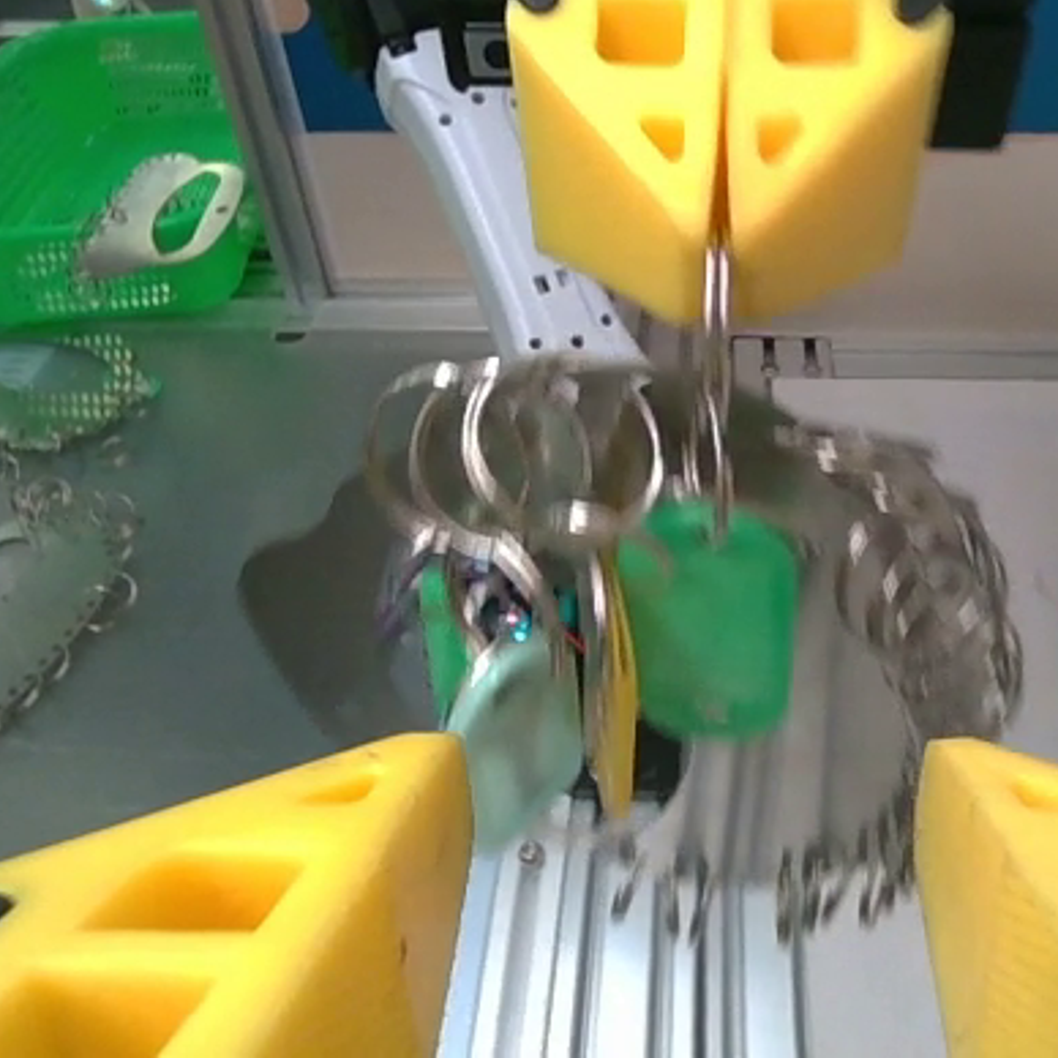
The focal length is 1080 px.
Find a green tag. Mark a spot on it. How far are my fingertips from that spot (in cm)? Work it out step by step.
Where the fingertips would meet: pixel (694, 786), depth ≈ 9.4 cm
Green tag: pixel (713, 609), depth ≈ 12.7 cm
Ahead = object depth − fingertip depth = 12.7 − 9.4 = 3.3 cm
Right of the fingertips ≈ 0.3 cm
Down from the fingertips ≈ -0.9 cm
Straight-line distance = √(ahead² + right² + down²) = √(3.3² + 0.3² + (-0.9)²) = 3.4 cm
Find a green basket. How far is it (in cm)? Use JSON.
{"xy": [58, 159], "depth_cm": 93.6}
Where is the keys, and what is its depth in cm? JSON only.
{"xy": [519, 732], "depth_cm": 12.9}
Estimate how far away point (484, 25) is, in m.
0.182
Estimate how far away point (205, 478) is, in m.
0.657
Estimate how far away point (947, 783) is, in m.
0.084
